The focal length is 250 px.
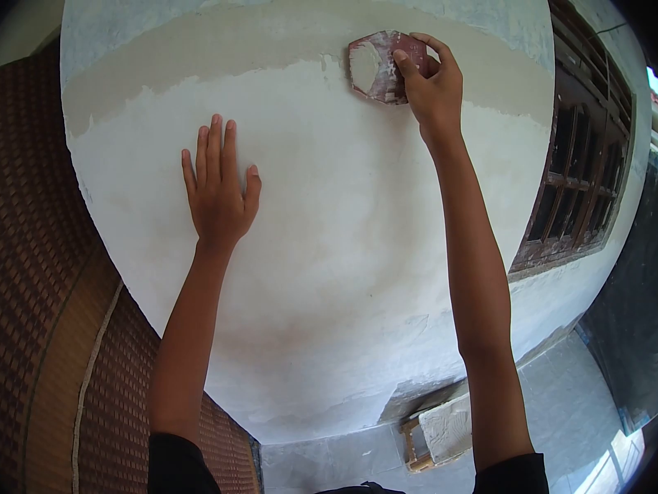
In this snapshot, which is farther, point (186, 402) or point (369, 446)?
point (369, 446)

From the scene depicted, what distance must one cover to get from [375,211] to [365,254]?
0.083 meters

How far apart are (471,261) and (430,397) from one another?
4.029 feet

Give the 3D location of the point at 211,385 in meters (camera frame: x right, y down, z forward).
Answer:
(-0.363, 0.434, 0.642)

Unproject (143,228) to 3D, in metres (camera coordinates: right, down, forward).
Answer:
(-0.288, -0.030, 0.314)

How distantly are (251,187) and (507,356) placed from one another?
384mm

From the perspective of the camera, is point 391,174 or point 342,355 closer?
point 391,174

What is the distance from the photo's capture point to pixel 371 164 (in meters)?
0.348

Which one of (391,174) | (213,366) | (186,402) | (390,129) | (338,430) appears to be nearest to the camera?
(186,402)

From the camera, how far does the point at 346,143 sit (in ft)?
1.058

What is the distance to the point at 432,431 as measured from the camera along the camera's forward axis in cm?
85.2

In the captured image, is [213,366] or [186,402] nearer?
[186,402]

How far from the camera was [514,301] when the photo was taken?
675 millimetres

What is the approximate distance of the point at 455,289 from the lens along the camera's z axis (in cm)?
27.6

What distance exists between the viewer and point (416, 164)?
13.95 inches

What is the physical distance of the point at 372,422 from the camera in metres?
1.153

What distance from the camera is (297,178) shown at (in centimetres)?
34.0

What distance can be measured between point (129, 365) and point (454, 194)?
2.429ft

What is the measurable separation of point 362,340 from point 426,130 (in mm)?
507

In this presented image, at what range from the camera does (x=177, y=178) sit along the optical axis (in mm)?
287

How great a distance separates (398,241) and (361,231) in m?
0.075

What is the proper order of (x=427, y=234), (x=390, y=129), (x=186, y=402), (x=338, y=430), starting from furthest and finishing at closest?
(x=338, y=430), (x=427, y=234), (x=390, y=129), (x=186, y=402)

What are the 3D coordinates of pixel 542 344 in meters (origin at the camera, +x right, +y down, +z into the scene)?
(1.652, 0.714, 1.294)
